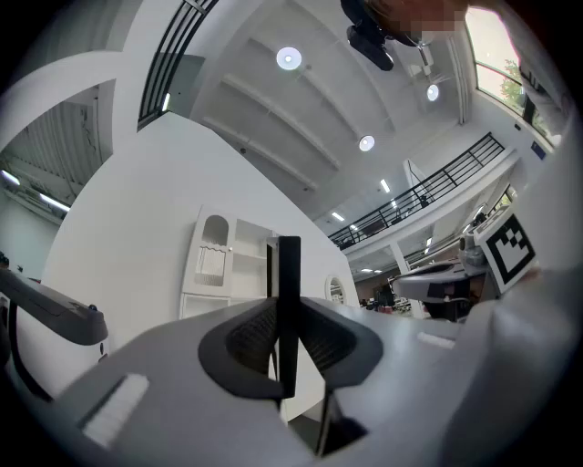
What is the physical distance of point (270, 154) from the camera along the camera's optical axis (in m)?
4.123

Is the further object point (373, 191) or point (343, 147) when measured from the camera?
point (373, 191)

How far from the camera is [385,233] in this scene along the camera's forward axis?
3.672 meters

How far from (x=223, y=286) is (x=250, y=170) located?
1848mm

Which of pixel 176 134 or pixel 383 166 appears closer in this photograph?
pixel 176 134

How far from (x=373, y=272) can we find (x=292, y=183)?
574.6 centimetres

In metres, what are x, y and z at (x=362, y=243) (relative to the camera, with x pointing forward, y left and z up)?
(4.200, -2.382, -0.419)

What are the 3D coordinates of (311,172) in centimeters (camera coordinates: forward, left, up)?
(488.8, -84.0, 219.3)

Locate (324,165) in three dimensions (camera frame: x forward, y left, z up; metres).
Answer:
(4.665, -1.285, 2.405)

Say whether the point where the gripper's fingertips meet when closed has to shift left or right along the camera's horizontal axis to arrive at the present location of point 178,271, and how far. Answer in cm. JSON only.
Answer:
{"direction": "left", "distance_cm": 79.3}

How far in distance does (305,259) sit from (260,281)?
2.651 feet

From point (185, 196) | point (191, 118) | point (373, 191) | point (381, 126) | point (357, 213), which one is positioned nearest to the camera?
point (185, 196)

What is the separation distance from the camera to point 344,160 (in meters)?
4.542

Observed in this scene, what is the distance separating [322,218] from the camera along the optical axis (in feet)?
21.133

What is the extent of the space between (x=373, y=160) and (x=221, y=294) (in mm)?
5921

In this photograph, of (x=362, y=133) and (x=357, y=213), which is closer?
(x=362, y=133)

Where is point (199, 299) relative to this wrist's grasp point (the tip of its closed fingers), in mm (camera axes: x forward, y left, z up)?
(646, 604, -398)

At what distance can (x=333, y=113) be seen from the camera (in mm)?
3237

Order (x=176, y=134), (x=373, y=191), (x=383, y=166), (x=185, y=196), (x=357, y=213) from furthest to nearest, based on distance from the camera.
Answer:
(x=357, y=213) > (x=373, y=191) > (x=383, y=166) > (x=176, y=134) > (x=185, y=196)

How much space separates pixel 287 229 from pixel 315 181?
3.927m

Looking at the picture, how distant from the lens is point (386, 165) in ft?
14.683

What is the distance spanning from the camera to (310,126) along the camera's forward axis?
3553mm

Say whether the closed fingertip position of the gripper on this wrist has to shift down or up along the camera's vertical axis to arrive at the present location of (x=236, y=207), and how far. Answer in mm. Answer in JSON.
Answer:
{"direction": "up", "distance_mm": 322}

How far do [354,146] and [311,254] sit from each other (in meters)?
4.306

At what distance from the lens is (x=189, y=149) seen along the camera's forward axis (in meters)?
1.373

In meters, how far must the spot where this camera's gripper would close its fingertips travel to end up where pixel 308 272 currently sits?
1.779

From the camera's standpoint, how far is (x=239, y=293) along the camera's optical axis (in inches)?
42.06
